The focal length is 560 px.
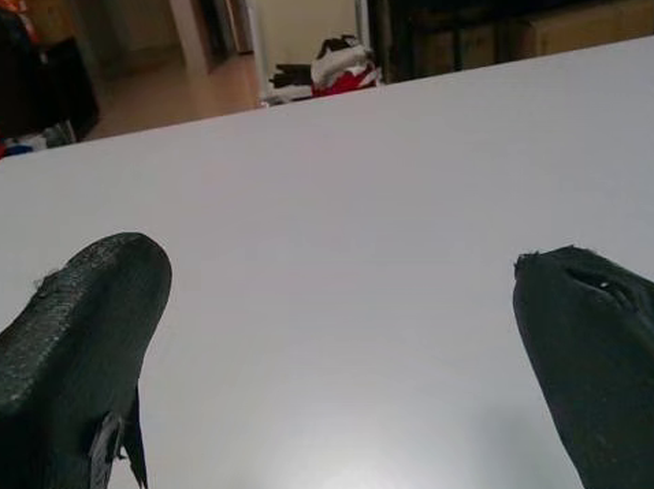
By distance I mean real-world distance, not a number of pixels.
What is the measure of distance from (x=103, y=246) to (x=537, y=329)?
7.2 centimetres

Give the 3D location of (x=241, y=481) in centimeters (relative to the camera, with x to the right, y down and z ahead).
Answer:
(-3.5, 9.6, 22.6)

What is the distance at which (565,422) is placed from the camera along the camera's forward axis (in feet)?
0.286

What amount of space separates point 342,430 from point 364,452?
0.047 ft

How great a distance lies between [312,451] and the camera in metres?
0.234

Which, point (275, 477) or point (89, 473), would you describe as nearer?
point (89, 473)

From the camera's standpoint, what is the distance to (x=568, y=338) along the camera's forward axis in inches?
3.38

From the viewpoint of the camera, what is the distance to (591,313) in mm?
80

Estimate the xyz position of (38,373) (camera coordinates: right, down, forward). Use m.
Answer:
(-0.032, 0.014, 0.060)

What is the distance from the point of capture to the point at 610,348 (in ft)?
0.248

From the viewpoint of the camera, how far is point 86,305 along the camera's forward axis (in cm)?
6.9

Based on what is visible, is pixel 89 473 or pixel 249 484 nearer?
pixel 89 473

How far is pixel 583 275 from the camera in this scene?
84 mm

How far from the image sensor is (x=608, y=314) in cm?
7.7

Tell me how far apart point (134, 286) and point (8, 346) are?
0.071 feet

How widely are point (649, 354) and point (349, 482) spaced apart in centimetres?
17.3

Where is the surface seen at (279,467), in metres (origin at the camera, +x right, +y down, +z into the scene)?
(-0.020, 0.091, 0.230)

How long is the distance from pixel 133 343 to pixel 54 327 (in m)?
0.017

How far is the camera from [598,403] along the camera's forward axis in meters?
0.078

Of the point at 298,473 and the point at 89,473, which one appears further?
the point at 298,473
